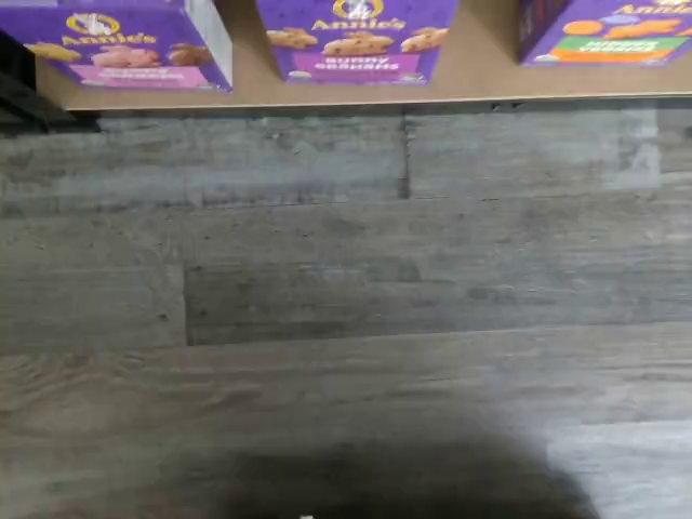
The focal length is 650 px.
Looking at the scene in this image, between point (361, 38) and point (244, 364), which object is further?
point (244, 364)

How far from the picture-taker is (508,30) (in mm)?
620

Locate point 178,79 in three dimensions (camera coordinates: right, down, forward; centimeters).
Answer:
(-15.3, -16.6, 56.9)

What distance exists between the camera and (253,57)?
0.618m

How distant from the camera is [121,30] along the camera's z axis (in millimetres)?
458

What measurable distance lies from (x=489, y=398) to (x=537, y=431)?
60 mm

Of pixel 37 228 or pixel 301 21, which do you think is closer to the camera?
pixel 301 21

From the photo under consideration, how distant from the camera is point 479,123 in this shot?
69.0 centimetres

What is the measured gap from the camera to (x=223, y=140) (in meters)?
0.688

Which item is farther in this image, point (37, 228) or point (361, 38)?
point (37, 228)

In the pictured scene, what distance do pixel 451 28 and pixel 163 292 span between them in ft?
1.275

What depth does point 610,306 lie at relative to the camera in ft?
2.234

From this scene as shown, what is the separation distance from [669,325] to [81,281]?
61.1 cm

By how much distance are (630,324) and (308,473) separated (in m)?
0.366

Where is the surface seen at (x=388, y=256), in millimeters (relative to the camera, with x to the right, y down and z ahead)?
(35, -15, 682)

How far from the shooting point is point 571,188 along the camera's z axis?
68.7cm

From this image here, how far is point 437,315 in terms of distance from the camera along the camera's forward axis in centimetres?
67.9

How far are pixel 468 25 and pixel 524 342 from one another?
31.9 cm

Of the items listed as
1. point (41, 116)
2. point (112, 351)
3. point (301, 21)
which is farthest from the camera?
point (112, 351)

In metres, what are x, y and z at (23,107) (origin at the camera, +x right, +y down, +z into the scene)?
(-0.301, -0.148, 0.595)

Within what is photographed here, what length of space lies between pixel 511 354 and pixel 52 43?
19.70 inches

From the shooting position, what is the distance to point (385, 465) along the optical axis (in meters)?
0.671

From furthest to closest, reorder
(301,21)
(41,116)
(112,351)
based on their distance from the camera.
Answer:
(112,351), (41,116), (301,21)
